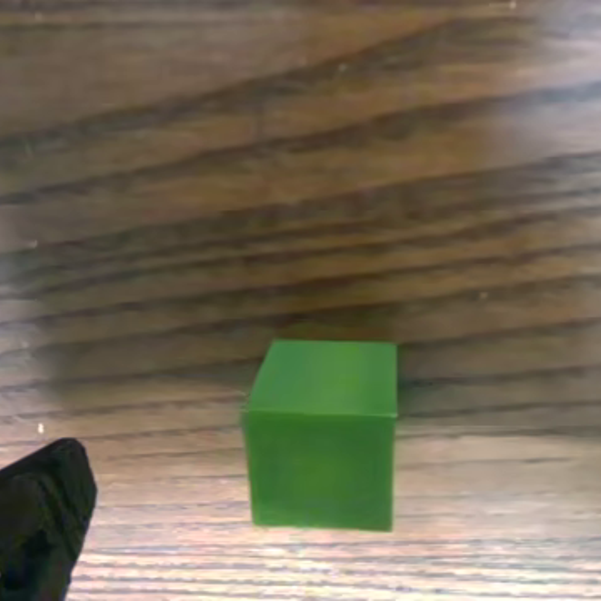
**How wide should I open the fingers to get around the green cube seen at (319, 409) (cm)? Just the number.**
2.4

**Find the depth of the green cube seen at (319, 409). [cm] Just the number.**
8.9

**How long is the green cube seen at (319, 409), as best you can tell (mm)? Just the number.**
35

